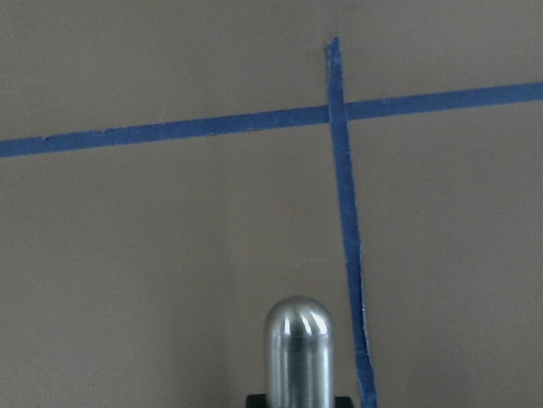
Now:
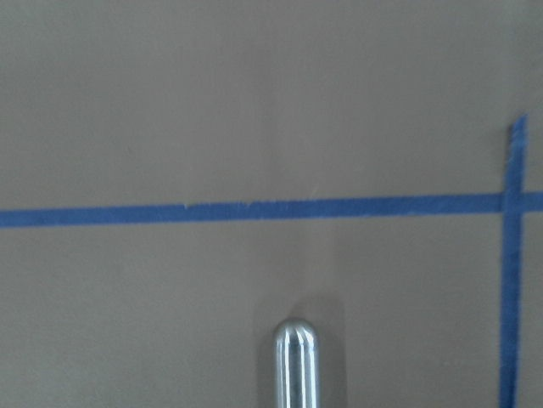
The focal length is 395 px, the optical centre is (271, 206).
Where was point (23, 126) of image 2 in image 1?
out of view
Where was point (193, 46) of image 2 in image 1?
out of view
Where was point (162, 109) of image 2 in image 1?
out of view
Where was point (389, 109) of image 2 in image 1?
out of view
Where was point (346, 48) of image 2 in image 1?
out of view
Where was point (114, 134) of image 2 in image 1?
out of view
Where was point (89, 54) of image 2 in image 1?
out of view
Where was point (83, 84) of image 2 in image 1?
out of view
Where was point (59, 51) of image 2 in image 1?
out of view
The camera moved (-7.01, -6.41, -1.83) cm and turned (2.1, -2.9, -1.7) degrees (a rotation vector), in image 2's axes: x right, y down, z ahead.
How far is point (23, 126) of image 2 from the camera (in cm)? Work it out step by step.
Same point in image 1: out of view, so can't triangulate
Estimated depth ~ 25.4 cm
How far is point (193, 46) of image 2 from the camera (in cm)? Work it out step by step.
Same point in image 1: out of view, so can't triangulate
Estimated depth ~ 24.1 cm
